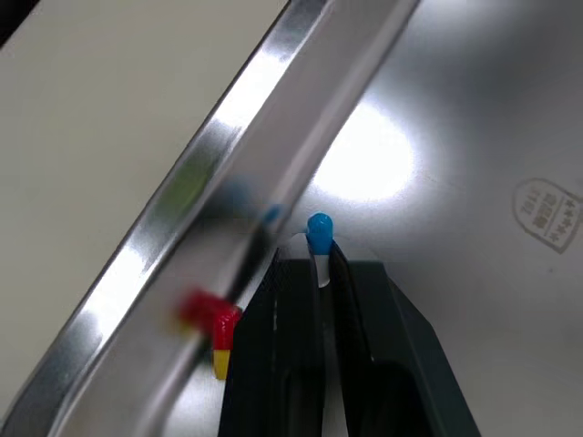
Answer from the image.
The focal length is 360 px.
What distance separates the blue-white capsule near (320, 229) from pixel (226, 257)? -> 0.028 meters
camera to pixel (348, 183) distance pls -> 0.112 meters
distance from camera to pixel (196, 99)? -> 0.116 meters
